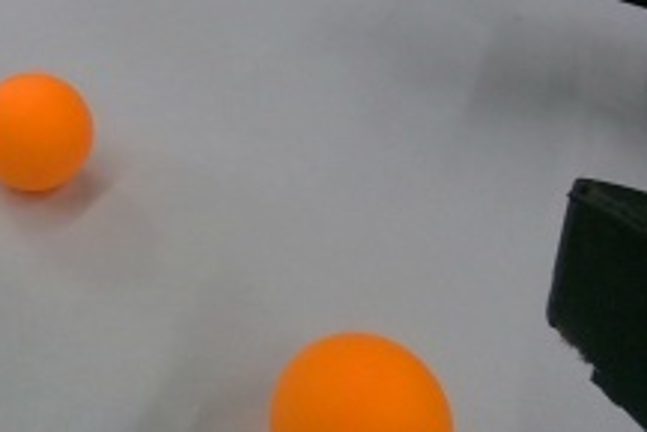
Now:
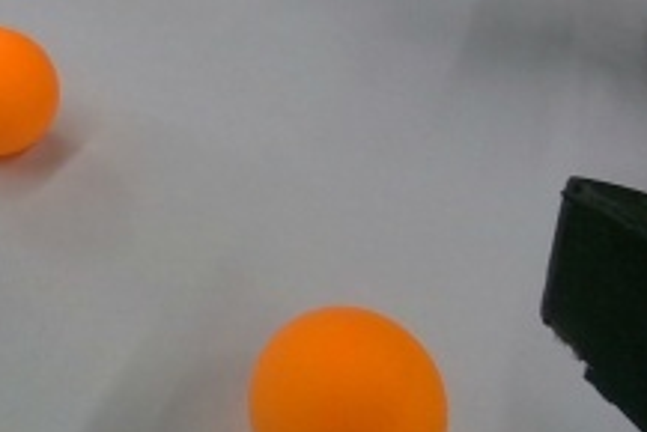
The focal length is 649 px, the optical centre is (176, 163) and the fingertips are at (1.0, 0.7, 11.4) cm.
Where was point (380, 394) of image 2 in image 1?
[390, 411]
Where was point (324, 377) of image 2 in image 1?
[339, 395]
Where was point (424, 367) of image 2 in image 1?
[432, 390]
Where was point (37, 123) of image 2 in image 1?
[72, 161]
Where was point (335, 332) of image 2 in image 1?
[348, 354]
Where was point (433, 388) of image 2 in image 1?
[441, 409]
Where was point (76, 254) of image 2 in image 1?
[106, 283]
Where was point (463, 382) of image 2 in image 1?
[471, 408]
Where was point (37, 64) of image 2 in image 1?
[74, 107]
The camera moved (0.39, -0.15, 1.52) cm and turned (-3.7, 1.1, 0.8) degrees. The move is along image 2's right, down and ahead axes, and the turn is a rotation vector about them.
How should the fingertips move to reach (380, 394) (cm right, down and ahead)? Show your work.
Match in image 1: (390, 411)
Lens distortion: small
Corrected for the turn = (390, 411) rotated by (3.7, -1.1, -0.8) degrees = (375, 360)
Shift in y = 360 − 394 = -34 px
Pixels from centre = 360 − 163 = 197 px
Depth = (focal length × move down − pixels from centre × move ahead) / shift = (649 × (-0.15) − 197 × 1.52) / (-34) = (-97.35 − 299.44) / (-34) = -396.79 / (-34) = 11.7 cm
Right of the camera = (x − centre x) × depth / focal length = (380 − 176) × 11.7 / 649 = 3.7 cm
Down from the camera = (y − centre y) × depth / focal length = (394 − 163) × 11.7 / 649 = 4.2 cm
From the fingertips = (right, down, depth) − fingertips = (3.7, 4.2, 11.7) − (1.0, 0.7, 11.4) = (2.7, 3.5, 0.3) cm
Is that point where the fingertips would close? no
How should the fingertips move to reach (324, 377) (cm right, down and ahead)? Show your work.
Match in image 1: (339, 395)
Lens distortion: small
Corrected for the turn = (339, 395) rotated by (3.7, -1.1, -0.8) degrees = (325, 346)
Shift in y = 346 − 377 = -31 px
Pixels from centre = 346 − 163 = 183 px
Depth = (focal length × move down − pixels from centre × move ahead) / shift = (649 × (-0.15) − 183 × 1.52) / (-31) = (-97.35 − 278.16) / (-31) = -375.51 / (-31) = 12.1 cm
Right of the camera = (x − centre x) × depth / focal length = (324 − 176) × 12.1 / 649 = 2.8 cm
Down from the camera = (y − centre y) × depth / focal length = (377 − 163) × 12.1 / 649 = 4.0 cm
From the fingertips = (right, down, depth) − fingertips = (2.8, 4.0, 12.1) − (1.0, 0.7, 11.4) = (1.8, 3.3, 0.7) cm
Is that point where the fingertips would close? no
